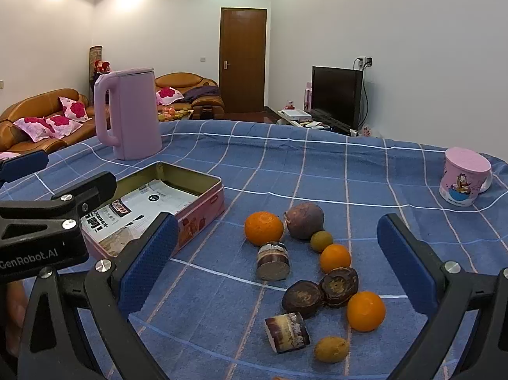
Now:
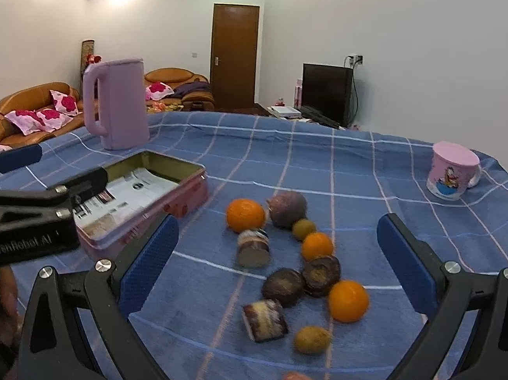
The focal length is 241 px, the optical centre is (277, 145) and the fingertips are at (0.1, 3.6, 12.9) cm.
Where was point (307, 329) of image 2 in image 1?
[327, 339]
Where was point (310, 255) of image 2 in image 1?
[328, 267]
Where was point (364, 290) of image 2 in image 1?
[380, 300]
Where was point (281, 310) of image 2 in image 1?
[302, 322]
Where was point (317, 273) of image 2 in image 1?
[335, 284]
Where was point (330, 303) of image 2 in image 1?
[348, 313]
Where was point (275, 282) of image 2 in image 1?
[294, 295]
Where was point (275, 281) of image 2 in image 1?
[295, 293]
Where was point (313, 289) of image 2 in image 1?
[331, 300]
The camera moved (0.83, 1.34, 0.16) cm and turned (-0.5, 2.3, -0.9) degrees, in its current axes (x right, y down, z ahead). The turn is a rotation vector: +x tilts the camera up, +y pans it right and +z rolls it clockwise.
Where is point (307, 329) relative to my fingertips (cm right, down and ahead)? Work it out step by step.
Same point in image 1: (327, 339)
Lens distortion: too large to triangulate
Depth ≈ 13.9 cm
Right of the camera ≈ 2.3 cm
Down from the camera ≈ 13.8 cm
From the fingertips = (right, down, depth) - fingertips = (2.3, 13.8, 13.9) - (0.1, 3.6, 12.9) = (2.2, 10.2, 1.0) cm
Between the fingers? no
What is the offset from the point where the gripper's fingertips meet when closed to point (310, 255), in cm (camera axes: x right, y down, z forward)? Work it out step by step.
Same point in image 1: (328, 267)
Lens distortion: too large to triangulate
Depth ≈ 22.3 cm
Right of the camera ≈ 3.4 cm
Down from the camera ≈ 11.2 cm
From the fingertips = (right, down, depth) - fingertips = (3.4, 11.2, 22.3) - (0.1, 3.6, 12.9) = (3.3, 7.6, 9.4) cm
Between the fingers? no
